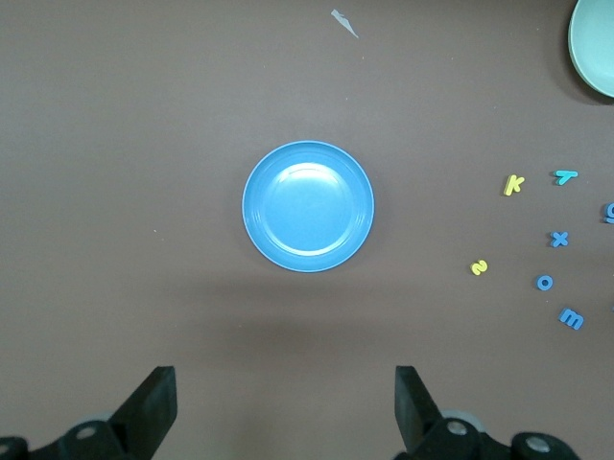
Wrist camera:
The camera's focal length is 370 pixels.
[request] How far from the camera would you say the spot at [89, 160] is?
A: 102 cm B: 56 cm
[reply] B
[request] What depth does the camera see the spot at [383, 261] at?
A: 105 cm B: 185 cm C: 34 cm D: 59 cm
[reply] D
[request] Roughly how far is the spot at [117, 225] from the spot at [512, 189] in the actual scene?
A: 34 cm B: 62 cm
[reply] B
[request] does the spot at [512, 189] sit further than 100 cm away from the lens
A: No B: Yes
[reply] A
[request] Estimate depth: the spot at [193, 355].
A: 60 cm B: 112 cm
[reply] A
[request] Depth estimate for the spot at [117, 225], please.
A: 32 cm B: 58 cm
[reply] B
